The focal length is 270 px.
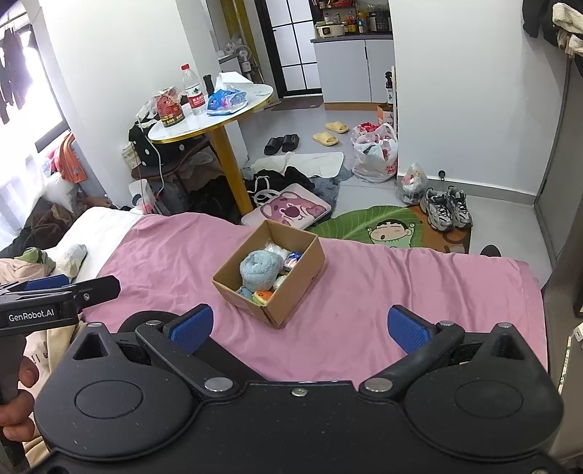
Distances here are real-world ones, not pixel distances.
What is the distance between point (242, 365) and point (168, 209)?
1382 millimetres

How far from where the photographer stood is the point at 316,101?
2.730 m

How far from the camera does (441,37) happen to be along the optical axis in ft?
2.761

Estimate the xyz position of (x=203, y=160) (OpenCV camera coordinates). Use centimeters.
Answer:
(-65.8, -55.1, 173.6)

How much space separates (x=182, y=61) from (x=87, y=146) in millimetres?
811

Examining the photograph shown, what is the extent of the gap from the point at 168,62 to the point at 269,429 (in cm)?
189.0

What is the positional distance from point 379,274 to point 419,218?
0.846 metres

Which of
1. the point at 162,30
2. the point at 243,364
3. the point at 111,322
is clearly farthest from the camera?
the point at 162,30

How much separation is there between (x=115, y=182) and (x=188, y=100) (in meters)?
0.954

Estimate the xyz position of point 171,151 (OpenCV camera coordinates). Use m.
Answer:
(-0.727, -0.506, 1.370)

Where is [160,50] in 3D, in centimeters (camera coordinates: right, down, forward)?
(-87.1, -119.1, 123.1)

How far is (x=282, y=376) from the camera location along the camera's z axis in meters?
0.465

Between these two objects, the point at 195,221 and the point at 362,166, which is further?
the point at 362,166

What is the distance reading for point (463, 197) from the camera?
1.164 metres

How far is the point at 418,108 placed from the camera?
3.847 feet

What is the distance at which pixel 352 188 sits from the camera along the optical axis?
1565 millimetres

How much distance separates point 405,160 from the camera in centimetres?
140.2

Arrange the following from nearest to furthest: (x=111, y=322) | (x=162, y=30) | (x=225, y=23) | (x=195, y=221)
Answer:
(x=111, y=322) < (x=195, y=221) < (x=162, y=30) < (x=225, y=23)

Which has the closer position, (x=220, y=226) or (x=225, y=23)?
(x=220, y=226)

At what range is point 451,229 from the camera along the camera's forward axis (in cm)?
119.7

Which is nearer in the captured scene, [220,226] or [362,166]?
[220,226]

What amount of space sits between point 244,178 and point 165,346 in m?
1.670

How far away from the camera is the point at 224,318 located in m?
0.588
